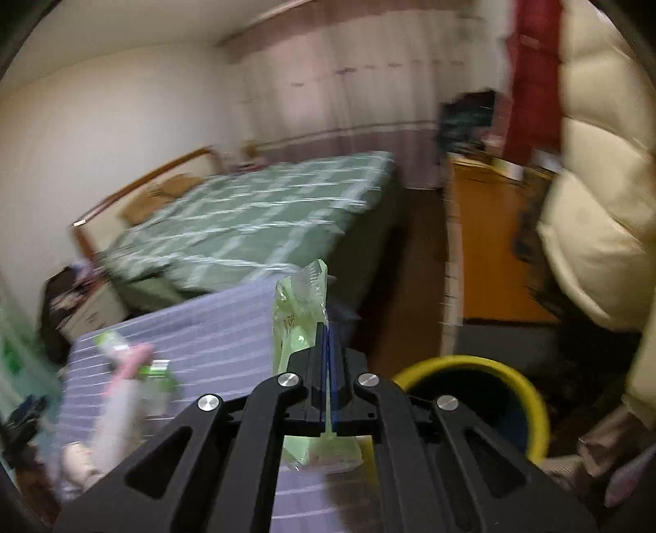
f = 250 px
What's the depth of the spot at pixel 474,114 in this frame?
(A) 142 cm
(B) 278 cm
(A)

Order the spot at pixel 272,131 and the spot at pixel 338,222 by distance to the camera: which is closest?
(A) the spot at pixel 338,222
(B) the spot at pixel 272,131
(A)

What is the distance between the camera and the spot at pixel 477,261?
(A) 32 cm
(B) 63 cm
(B)

Say the depth of the spot at pixel 447,72.
(A) 174 cm
(B) 633 cm
(C) 1210 cm
(D) 332 cm
(A)

Please report the distance between the lens and the spot at pixel 233,150.
(A) 161 cm
(B) 554 cm
(C) 299 cm
(D) 87 cm
(C)

Along the viewing direction, how far away is the spot at pixel 112,203?
(A) 97 cm
(B) 163 cm
(C) 276 cm
(B)

